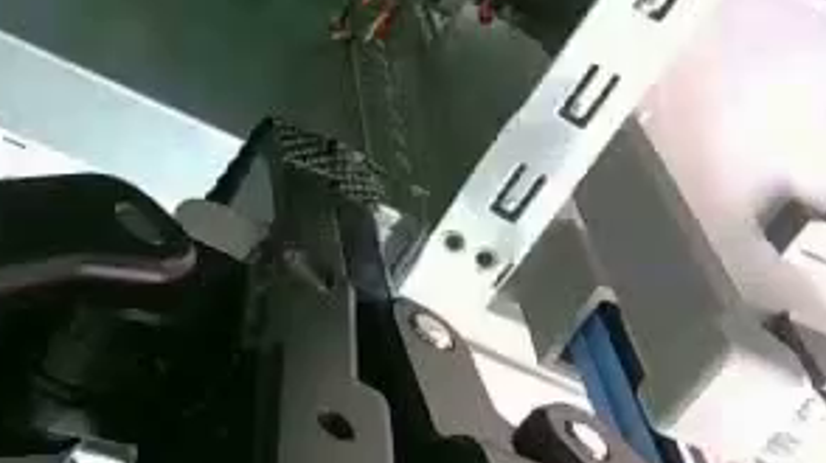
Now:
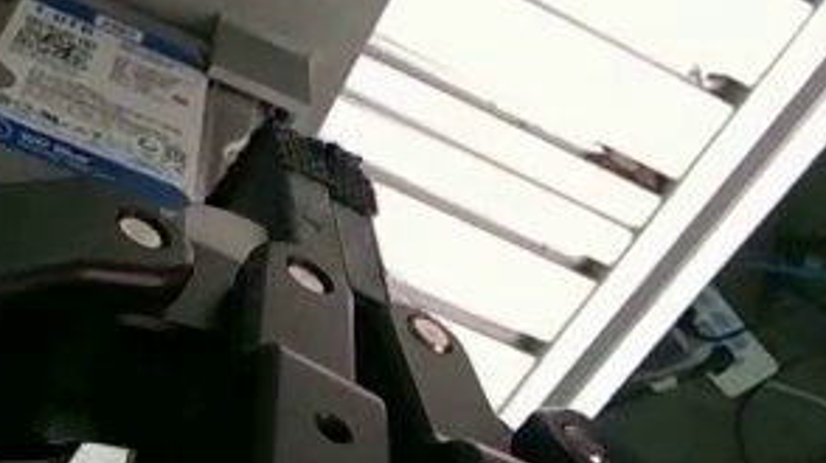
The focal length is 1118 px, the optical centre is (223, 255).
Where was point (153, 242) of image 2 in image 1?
on the gripper
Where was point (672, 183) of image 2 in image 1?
out of view
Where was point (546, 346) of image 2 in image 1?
out of view
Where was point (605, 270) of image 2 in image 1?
out of view
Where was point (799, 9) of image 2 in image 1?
out of view
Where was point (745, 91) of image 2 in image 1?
out of view
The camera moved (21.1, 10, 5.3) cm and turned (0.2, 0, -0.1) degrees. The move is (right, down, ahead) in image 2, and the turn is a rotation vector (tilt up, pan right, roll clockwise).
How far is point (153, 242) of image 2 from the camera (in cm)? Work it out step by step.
In image 1: it moves with the camera, so can't triangulate
Depth ≈ 11.8 cm
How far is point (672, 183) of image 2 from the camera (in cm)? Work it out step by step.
In image 1: out of view, so can't triangulate
Depth ≈ 39.5 cm
